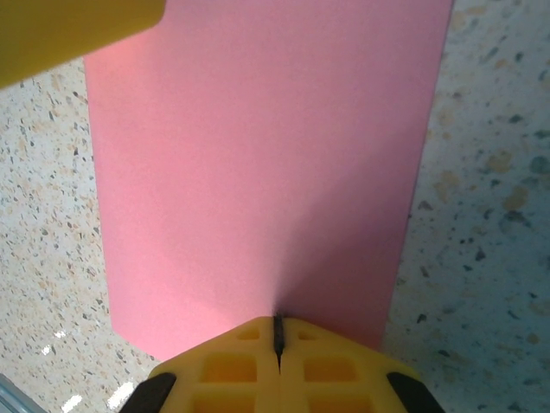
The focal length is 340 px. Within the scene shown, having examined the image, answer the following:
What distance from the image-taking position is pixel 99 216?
11.8cm

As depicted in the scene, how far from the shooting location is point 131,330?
131mm

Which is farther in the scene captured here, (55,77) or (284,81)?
(55,77)

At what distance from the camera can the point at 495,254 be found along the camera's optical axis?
0.062m

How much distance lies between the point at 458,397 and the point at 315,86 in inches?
2.95

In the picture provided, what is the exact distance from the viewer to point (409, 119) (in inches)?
2.47

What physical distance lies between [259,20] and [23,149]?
0.367 feet

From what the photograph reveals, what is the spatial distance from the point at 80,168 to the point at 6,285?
11.2cm

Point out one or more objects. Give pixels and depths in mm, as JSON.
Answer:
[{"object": "speckled bench", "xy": [482, 259], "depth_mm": 64}, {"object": "paper", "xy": [258, 155], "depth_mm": 81}]

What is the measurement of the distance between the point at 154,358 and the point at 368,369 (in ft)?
0.315

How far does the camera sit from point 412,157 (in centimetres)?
6.4

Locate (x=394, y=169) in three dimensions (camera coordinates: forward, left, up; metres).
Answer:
(0.067, -0.024, 0.007)

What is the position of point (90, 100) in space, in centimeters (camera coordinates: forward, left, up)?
(10.3, 5.7, 3.2)

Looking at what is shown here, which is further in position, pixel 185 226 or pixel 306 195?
pixel 185 226

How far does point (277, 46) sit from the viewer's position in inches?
2.78

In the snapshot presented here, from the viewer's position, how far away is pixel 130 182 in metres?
0.106

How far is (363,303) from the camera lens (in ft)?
0.258

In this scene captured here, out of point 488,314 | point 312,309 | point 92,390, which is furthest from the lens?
point 92,390
